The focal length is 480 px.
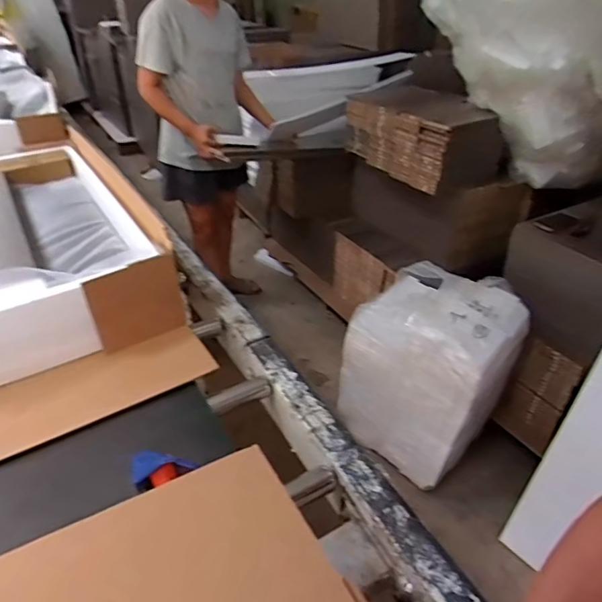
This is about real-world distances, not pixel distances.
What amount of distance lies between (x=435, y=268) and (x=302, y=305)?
2.927 ft

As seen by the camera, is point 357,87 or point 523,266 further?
point 357,87

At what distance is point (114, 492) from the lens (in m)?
0.578

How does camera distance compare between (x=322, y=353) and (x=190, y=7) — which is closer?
(x=190, y=7)

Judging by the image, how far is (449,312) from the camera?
1258 millimetres

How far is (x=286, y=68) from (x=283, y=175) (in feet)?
1.808

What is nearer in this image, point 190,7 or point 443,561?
point 443,561

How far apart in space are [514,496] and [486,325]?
1.888ft

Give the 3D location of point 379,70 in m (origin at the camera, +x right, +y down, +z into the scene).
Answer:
(0.351, -1.032, 2.159)

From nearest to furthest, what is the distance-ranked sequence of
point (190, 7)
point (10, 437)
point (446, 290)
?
1. point (10, 437)
2. point (446, 290)
3. point (190, 7)

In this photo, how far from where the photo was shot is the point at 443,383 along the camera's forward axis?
1.241 m

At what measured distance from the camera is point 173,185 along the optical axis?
73.60 inches

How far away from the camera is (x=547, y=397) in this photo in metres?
1.439

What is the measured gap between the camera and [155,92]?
1.655 meters

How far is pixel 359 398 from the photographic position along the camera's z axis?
1509mm

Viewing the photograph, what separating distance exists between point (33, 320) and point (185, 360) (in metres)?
0.237

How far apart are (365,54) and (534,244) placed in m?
1.441

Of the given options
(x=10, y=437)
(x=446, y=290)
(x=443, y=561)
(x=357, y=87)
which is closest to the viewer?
(x=443, y=561)

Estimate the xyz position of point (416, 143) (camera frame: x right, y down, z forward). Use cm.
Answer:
(38.4, -52.2, 159.4)

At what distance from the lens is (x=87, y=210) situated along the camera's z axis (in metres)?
1.125

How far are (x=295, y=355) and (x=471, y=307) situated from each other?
0.884 metres

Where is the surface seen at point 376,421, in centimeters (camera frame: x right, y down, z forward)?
(23.4, 37.3, 149.0)

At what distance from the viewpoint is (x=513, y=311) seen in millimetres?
1293
